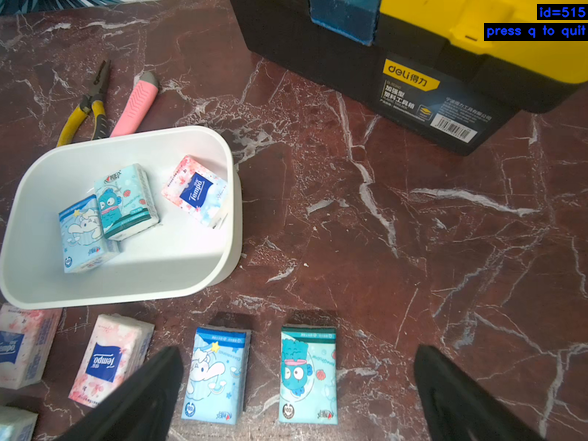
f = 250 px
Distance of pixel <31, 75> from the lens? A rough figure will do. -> 41 cm
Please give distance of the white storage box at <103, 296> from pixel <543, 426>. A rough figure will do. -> 42 cm
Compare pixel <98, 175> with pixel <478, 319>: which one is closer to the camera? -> pixel <478, 319>
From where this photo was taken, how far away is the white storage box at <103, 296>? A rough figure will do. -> 24 cm
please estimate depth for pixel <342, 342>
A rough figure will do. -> 26 cm
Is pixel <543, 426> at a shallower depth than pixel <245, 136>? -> yep
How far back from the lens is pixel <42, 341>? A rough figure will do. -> 28 cm
